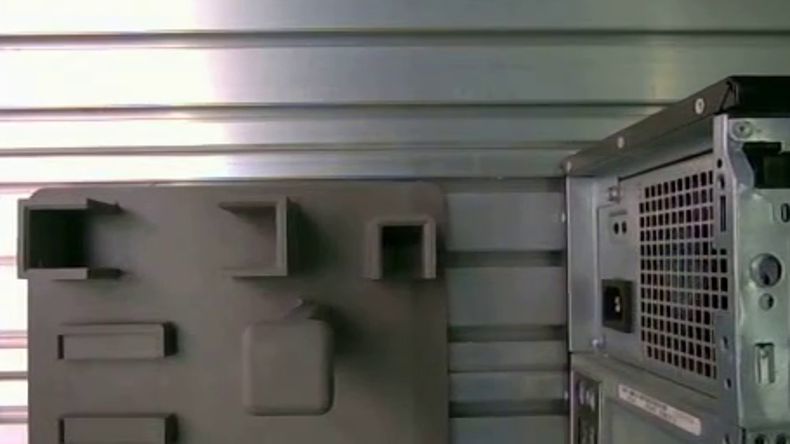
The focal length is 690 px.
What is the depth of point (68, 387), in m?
0.357
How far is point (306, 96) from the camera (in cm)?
37.0
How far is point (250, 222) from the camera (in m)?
0.360
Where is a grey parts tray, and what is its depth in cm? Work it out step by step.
Position in the image: (155, 288)
Endpoints: (29, 389), (446, 379)
Span in the image = sqrt((446 - 29)^2 + (389 - 379)^2) = 417 px
Real span: about 21.8 cm
Distance from the camera = focal length * real span / span in the image = 690 * 21.8 / 417 = 36.1 cm
